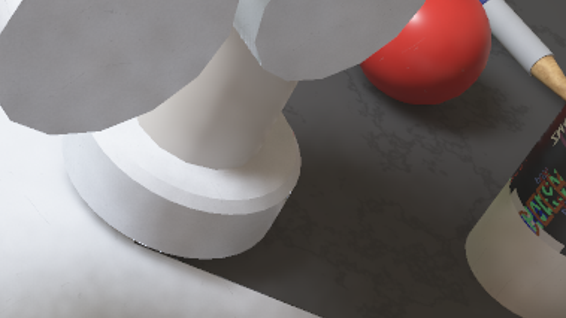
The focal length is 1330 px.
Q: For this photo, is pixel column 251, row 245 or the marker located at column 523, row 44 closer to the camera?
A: pixel column 251, row 245
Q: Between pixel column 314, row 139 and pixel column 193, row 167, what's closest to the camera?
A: pixel column 193, row 167
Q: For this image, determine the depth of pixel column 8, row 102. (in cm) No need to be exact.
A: 35
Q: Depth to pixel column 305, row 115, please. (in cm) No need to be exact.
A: 64
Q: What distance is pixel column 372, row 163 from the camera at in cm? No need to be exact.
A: 63
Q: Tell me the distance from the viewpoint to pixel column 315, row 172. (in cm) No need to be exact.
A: 61
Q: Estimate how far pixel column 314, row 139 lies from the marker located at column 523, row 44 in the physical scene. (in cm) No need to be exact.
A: 18
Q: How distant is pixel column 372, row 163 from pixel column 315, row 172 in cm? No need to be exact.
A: 4
